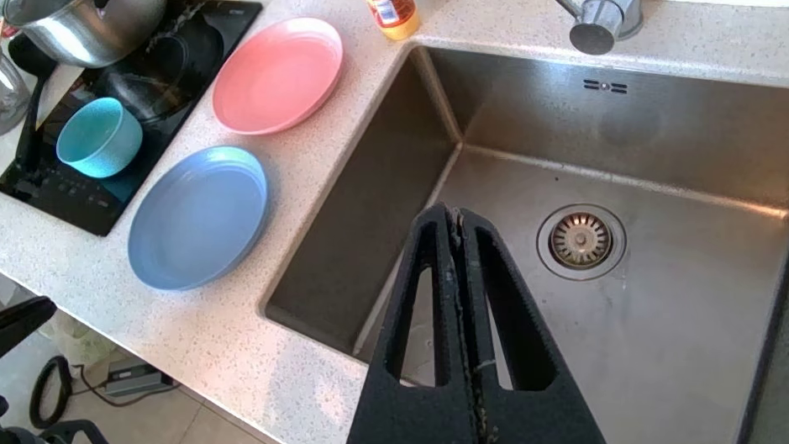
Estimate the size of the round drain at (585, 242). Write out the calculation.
True span ~ 11.0 cm
Endpoints: (538, 242), (625, 242)
Span in pixels = 625 - 538 = 87 px
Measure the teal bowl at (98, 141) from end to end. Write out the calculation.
True span ~ 10.5 cm
Endpoints: (73, 167), (128, 112)
Span in pixels = sqrt((128 - 73)**2 + (167 - 112)**2) = 78 px
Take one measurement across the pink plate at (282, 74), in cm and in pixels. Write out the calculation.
True span ~ 19.8 cm
Endpoints: (217, 118), (339, 37)
Span in pixels = sqrt((339 - 217)**2 + (118 - 37)**2) = 146 px
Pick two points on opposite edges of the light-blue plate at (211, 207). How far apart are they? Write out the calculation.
True span ~ 19.8 cm
Endpoints: (144, 283), (256, 158)
Span in pixels = sqrt((256 - 144)**2 + (283 - 158)**2) = 168 px
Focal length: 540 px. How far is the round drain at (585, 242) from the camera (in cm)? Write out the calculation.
Distance = focal length * true span / span in pixels = 540 * 11.0 / 87 = 68.3 cm
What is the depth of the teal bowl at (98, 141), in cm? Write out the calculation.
Distance = focal length * true span / span in pixels = 540 * 10.5 / 78 = 72.7 cm
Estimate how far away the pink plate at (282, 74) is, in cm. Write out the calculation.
Distance = focal length * true span / span in pixels = 540 * 19.8 / 146 = 73.2 cm
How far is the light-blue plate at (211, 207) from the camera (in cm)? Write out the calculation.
Distance = focal length * true span / span in pixels = 540 * 19.8 / 168 = 63.6 cm
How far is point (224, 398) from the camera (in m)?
0.553
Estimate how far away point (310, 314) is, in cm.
66.5
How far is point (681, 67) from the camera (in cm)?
54.3
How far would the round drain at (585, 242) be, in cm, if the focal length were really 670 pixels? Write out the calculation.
Distance = focal length * true span / span in pixels = 670 * 11.0 / 87 = 84.7 cm
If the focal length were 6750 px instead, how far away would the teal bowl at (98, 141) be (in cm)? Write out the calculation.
Distance = focal length * true span / span in pixels = 6750 * 10.5 / 78 = 908.7 cm
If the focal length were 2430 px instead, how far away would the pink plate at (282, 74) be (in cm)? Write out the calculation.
Distance = focal length * true span / span in pixels = 2430 * 19.8 / 146 = 329.5 cm
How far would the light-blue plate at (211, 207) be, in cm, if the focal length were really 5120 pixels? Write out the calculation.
Distance = focal length * true span / span in pixels = 5120 * 19.8 / 168 = 603.4 cm
